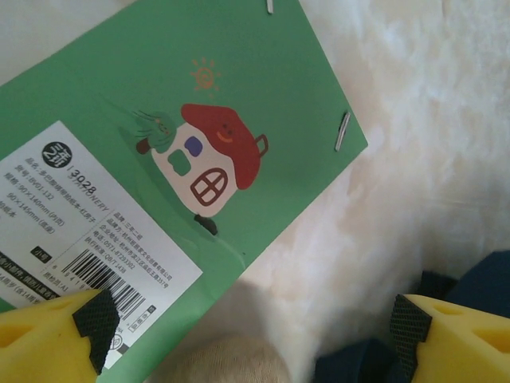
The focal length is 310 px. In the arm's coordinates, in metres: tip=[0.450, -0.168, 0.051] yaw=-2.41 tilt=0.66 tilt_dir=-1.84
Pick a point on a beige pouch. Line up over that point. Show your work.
Beige pouch: pixel (232, 363)
Where the gripper would land: (210, 278)
Gap right in the picture ≈ 0.001 m
Gap up in the picture ≈ -0.027 m
Picture right, in the arm's axes = (cos(yaw), sin(yaw)) = (cos(-2.41), sin(-2.41)) = (-0.744, -0.668)
Picture up, in the arm's axes = (-sin(yaw), cos(yaw)) = (0.668, -0.744)
Move = gap right × picture right + gap up × picture up = 0.001 × (-0.744, -0.668) + (-0.027) × (0.668, -0.744) = (-0.019, 0.019) m
Target = tip + move = (0.450, -0.168) + (-0.019, 0.019) = (0.431, -0.149) m
Length of the move = √((-0.019)² + 0.019²) = 0.027 m
Lined up before moving (within 0.02 m)? 0.027 ≥ 0.02, so no
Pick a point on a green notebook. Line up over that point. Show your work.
Green notebook: pixel (184, 120)
Where the gripper would land: (210, 278)
Gap right in the picture ≈ -0.008 m
Gap up in the picture ≈ 0.058 m
Picture right, in the arm's axes = (cos(yaw), sin(yaw)) = (cos(-2.41), sin(-2.41)) = (-0.744, -0.668)
Picture up, in the arm's axes = (-sin(yaw), cos(yaw)) = (0.668, -0.744)
Move = gap right × picture right + gap up × picture up = -0.008 × (-0.744, -0.668) + 0.058 × (0.668, -0.744) = (0.045, -0.038) m
Target = tip + move = (0.450, -0.168) + (0.045, -0.038) = (0.495, -0.206) m
Length of the move = √(0.045² + (-0.038)²) = 0.059 m
Lined up before moving (within 0.02 m)? 0.059 ≥ 0.02, so no
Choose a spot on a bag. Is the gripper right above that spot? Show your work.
Bag: pixel (479, 280)
Where the gripper would land: (210, 278)
Gap right in the picture ≈ 0.144 m
Gap up in the picture ≈ -0.021 m
Picture right, in the arm's axes = (cos(yaw), sin(yaw)) = (cos(-2.41), sin(-2.41)) = (-0.744, -0.668)
Picture up, in the arm's axes = (-sin(yaw), cos(yaw)) = (0.668, -0.744)
Move = gap right × picture right + gap up × picture up = 0.144 × (-0.744, -0.668) + (-0.021) × (0.668, -0.744) = (-0.121, -0.081) m
Target = tip + move = (0.450, -0.168) + (-0.121, -0.081) = (0.329, -0.249) m
Length of the move = √((-0.121)² + (-0.081)²) = 0.146 m
Lined up (within 0.02 m)? 0.146 ≥ 0.02, so no
